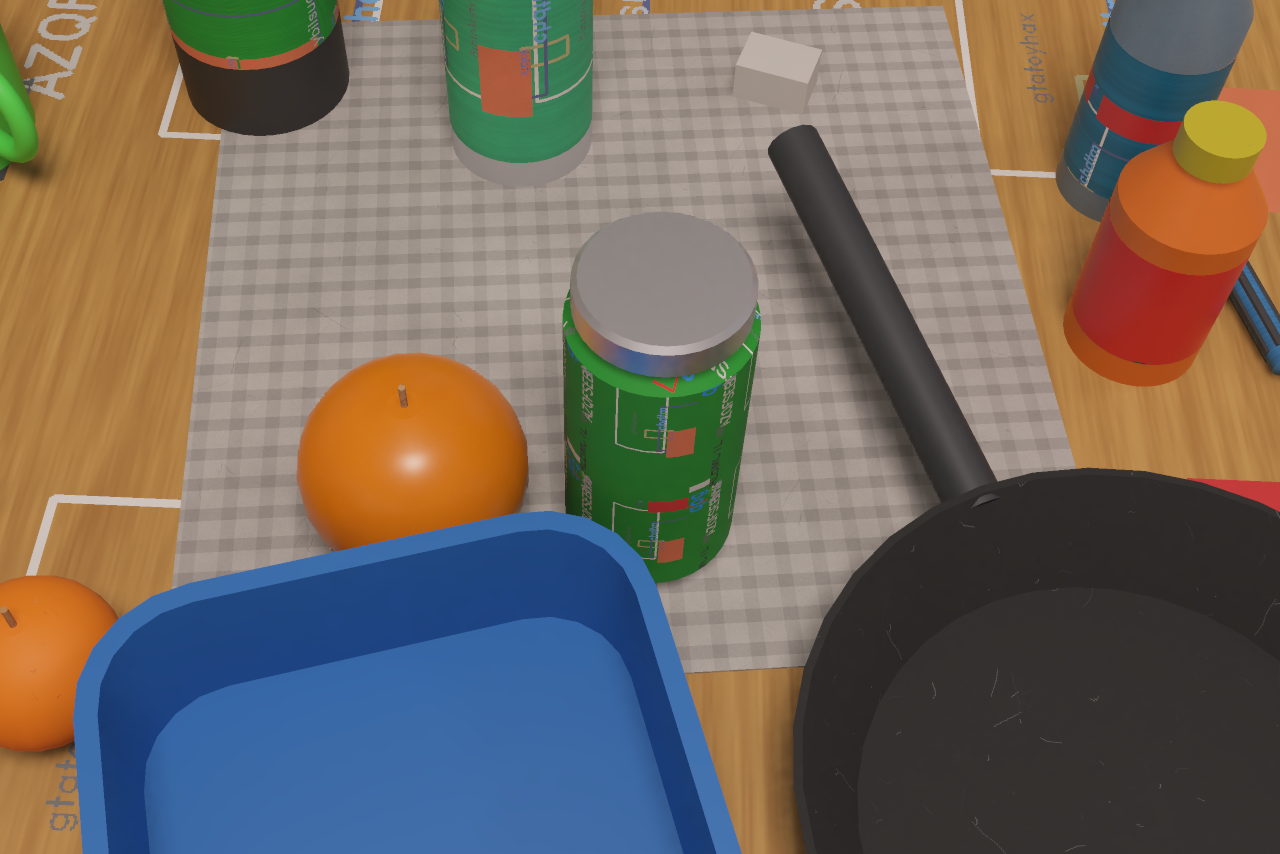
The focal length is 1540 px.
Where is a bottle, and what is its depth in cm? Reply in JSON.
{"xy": [1170, 249], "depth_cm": 58.2}
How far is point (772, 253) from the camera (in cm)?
68.2
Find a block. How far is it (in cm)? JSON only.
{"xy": [776, 73], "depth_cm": 72.0}
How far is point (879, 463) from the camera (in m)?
0.619
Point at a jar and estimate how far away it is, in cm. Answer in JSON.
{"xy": [659, 384], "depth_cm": 48.0}
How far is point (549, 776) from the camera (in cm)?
53.5
